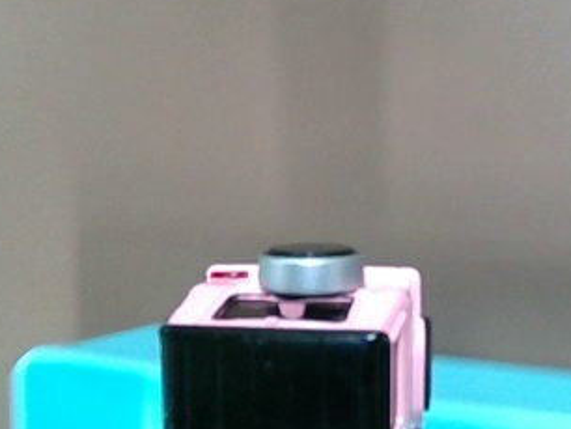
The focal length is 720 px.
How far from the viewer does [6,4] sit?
1.397ft

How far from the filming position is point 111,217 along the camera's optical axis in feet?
1.360

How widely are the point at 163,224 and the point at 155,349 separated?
92 millimetres

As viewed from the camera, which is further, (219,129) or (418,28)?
(219,129)

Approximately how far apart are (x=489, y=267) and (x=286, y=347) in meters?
0.243

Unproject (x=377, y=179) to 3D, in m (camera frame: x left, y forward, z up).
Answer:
(-0.047, 0.364, 0.017)

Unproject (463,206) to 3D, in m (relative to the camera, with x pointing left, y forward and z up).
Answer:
(-0.088, 0.351, 0.004)

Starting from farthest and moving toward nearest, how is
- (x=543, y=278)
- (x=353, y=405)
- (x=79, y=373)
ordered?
(x=79, y=373) > (x=543, y=278) > (x=353, y=405)

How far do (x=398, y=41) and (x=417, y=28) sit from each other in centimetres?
1.1

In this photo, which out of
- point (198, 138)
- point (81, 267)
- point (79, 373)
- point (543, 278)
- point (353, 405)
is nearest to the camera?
point (353, 405)

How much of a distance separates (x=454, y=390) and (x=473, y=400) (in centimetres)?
2.1

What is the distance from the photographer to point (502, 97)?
341 millimetres

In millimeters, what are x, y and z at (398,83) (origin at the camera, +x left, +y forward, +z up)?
(-57, 357, 65)

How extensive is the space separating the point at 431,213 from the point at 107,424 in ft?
0.672

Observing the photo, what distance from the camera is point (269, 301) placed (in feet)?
0.477

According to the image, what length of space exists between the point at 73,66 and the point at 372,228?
19.1cm

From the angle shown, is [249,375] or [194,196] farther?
[194,196]

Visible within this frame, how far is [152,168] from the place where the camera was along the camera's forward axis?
1.326 ft

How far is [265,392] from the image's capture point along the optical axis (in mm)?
129

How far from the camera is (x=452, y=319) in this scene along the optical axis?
1.170 feet

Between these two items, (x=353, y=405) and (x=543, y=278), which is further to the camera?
(x=543, y=278)

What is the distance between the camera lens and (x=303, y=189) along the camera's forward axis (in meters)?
0.377

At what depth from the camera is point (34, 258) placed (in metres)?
0.433
